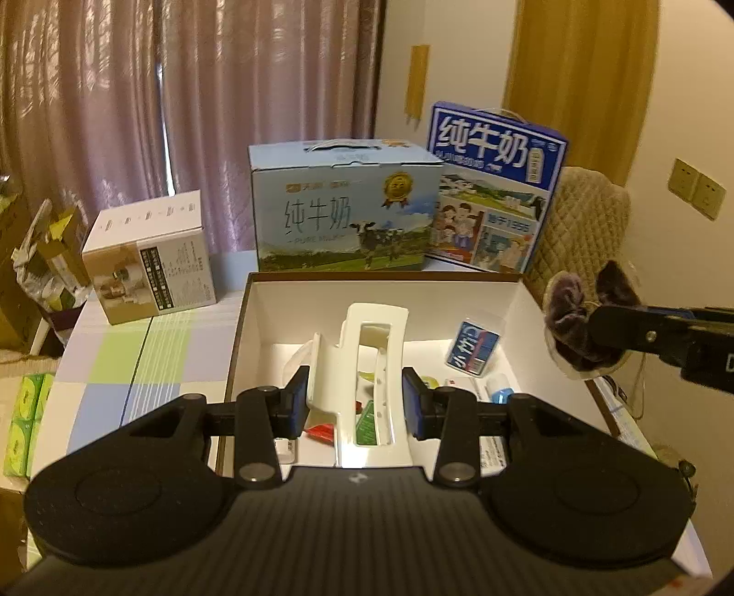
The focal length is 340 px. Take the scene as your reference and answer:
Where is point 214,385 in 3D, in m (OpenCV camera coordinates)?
(-0.174, 0.113, 0.376)

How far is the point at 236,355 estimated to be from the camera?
282 millimetres

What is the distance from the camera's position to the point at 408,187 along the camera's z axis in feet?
1.545

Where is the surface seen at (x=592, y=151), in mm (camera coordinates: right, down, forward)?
(558, -334, 625)

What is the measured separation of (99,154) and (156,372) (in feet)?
4.022

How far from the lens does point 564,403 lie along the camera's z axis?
1.026 ft

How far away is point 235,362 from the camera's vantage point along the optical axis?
0.277 metres

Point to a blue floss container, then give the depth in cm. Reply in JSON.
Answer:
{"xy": [475, 346], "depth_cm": 38.9}

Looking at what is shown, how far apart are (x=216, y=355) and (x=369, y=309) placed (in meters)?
0.315

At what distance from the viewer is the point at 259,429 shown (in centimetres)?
7.7

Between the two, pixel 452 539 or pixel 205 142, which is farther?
pixel 205 142

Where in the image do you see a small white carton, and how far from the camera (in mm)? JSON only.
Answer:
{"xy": [152, 257], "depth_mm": 390}

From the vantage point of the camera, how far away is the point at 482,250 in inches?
22.99

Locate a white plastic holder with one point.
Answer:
[367,367]

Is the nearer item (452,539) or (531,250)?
(452,539)

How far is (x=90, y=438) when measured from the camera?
11.08 inches

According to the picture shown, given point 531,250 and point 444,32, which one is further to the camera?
point 444,32

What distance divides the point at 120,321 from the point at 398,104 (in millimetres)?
984

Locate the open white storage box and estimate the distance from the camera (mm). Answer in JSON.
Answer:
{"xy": [523, 298], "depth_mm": 405}

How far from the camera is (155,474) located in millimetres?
52

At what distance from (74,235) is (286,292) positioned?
82.1 cm
